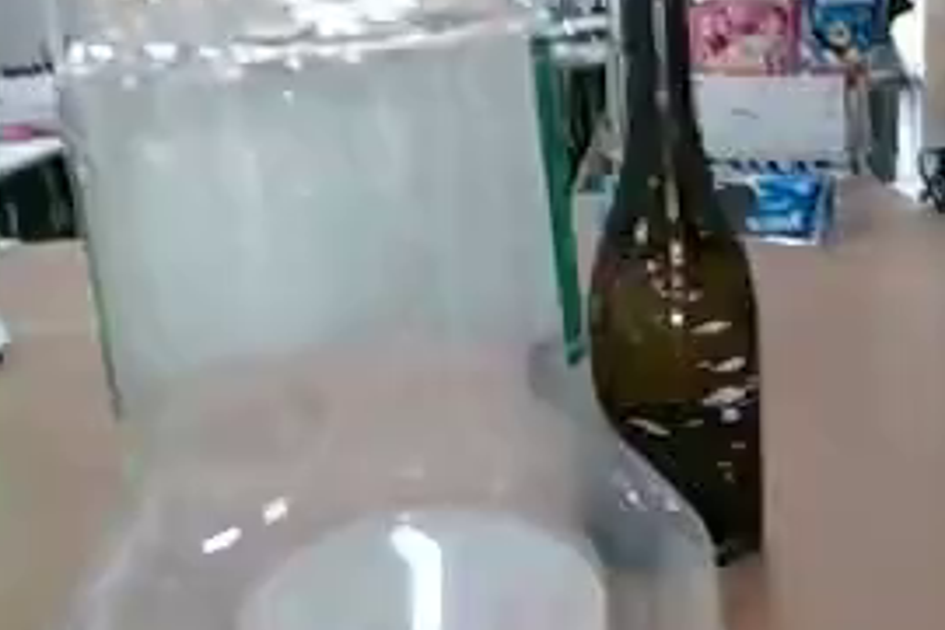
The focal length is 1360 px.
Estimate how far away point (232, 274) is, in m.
0.10
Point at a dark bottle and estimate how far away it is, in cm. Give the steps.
Pixel: (670, 281)
Edges: (595, 258), (745, 248)
Apparent size = sqrt((745 - 595)^2 + (258 - 248)^2) = 150 px
Physical size: about 7.2 cm
Depth = focal length * physical size / apparent size = 1360 * 7.2 / 150 = 65.3 cm
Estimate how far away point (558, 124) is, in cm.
11.5
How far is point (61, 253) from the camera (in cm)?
168.0
